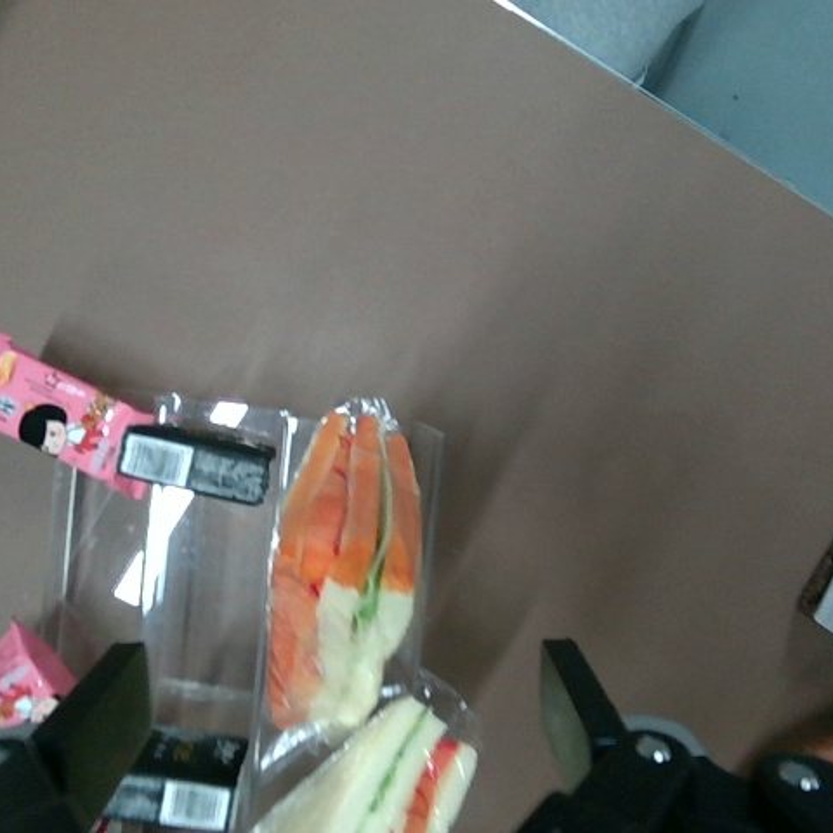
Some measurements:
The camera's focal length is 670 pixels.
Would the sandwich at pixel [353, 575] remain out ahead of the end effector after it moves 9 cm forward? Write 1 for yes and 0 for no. 0
